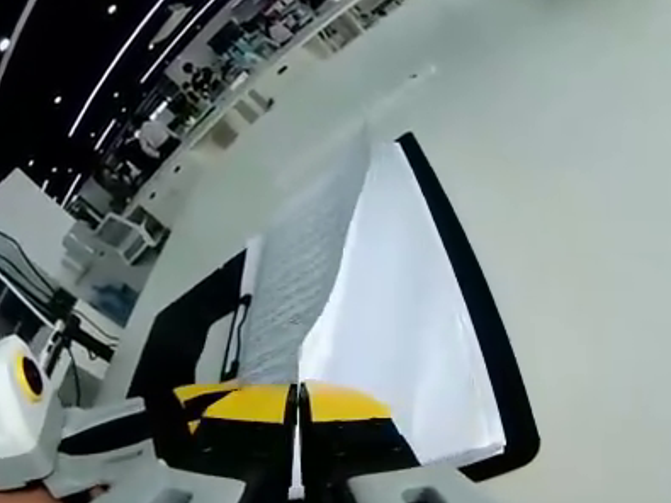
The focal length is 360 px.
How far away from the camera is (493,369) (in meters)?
0.154

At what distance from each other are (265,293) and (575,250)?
0.259 metres

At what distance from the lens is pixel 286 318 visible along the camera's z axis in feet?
0.931

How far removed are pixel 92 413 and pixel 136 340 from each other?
0.429 meters

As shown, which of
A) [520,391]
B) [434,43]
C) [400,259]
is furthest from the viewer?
[434,43]

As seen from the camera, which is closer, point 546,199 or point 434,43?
point 546,199

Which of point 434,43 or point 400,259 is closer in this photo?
point 400,259

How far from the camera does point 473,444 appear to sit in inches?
5.24

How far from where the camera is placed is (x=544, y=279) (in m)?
0.167

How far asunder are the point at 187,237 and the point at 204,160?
210.6 centimetres

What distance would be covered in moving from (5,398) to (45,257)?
14.503ft

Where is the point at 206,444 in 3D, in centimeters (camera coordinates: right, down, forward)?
(-2.7, 4.4, 6.8)

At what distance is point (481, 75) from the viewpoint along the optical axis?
1.075ft

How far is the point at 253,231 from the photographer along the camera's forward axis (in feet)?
1.570

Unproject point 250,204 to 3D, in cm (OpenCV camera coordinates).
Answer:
(-13.6, -7.5, 56.3)

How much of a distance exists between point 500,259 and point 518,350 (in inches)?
2.34

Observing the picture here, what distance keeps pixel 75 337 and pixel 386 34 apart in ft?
3.157

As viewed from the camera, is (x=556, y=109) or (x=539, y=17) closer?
(x=556, y=109)

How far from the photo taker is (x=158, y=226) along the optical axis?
3095 mm

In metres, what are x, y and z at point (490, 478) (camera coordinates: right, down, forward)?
(0.070, 0.098, 0.123)

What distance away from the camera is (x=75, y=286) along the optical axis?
3323 millimetres

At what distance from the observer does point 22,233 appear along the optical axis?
304.5cm

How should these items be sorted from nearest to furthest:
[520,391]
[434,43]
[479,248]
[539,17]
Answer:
[520,391] < [479,248] < [539,17] < [434,43]
